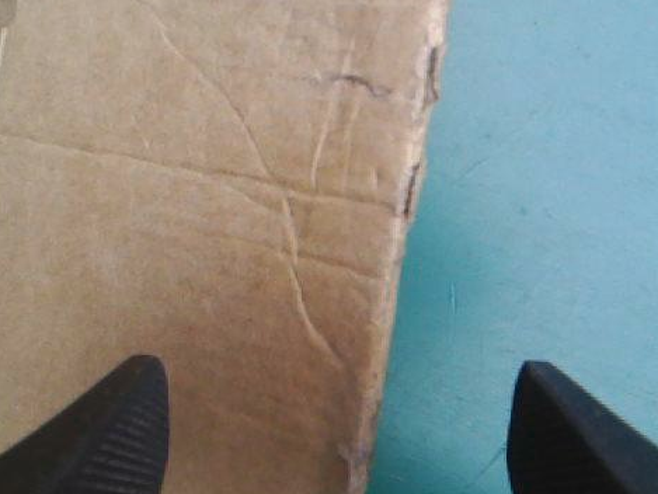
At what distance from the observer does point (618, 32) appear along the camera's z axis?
0.732ft

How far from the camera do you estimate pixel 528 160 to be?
0.751 ft

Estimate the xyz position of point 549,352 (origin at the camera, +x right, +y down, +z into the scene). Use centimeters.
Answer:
(7.4, 3.5, 23.4)

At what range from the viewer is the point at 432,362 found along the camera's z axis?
23.9cm

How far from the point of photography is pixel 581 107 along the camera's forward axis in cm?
22.6

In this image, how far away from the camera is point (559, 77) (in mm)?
226

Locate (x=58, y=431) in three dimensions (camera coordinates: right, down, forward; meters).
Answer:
(-0.035, 0.024, 0.092)

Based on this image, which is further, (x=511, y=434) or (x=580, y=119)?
(x=580, y=119)

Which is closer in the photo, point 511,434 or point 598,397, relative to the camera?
point 511,434

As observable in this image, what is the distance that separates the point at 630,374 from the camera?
0.763 feet

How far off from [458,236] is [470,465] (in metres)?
0.079

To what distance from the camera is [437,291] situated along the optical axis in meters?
0.236

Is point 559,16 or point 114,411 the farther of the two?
point 559,16

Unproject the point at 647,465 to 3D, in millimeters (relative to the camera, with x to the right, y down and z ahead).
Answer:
(39, 27, 87)

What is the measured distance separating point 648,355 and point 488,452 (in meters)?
0.062

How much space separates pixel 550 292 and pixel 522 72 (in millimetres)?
74

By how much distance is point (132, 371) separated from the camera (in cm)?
11.0

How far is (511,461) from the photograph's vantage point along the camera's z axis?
122 millimetres

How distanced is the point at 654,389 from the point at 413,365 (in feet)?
0.260

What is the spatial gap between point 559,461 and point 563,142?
0.491ft

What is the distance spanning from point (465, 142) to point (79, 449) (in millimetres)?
173
